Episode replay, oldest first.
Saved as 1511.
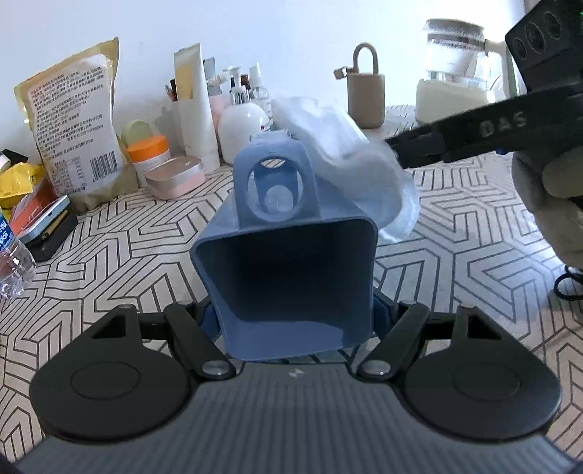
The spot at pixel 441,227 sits 222 millimetres from the camera.
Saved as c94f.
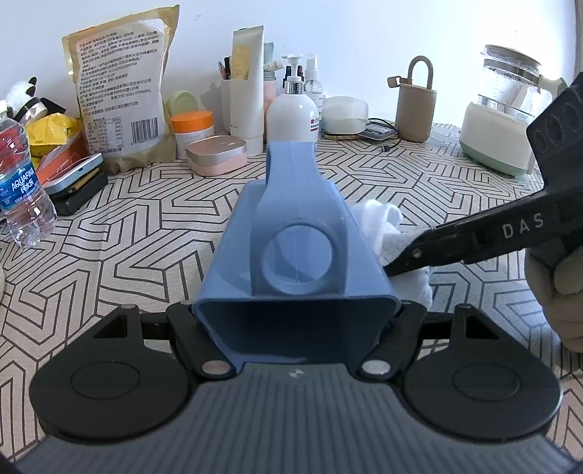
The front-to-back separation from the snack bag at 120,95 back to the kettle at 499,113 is 63 millimetres.
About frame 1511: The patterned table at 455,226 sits 223 millimetres from the camera.
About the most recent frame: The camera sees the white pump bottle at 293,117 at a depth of 341 millimetres.
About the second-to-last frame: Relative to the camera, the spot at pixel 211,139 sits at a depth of 346 millimetres.
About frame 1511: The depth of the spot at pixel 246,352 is 109 millimetres.
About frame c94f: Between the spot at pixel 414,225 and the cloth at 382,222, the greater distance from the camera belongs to the spot at pixel 414,225.
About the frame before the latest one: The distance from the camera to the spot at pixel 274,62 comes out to 482 millimetres.
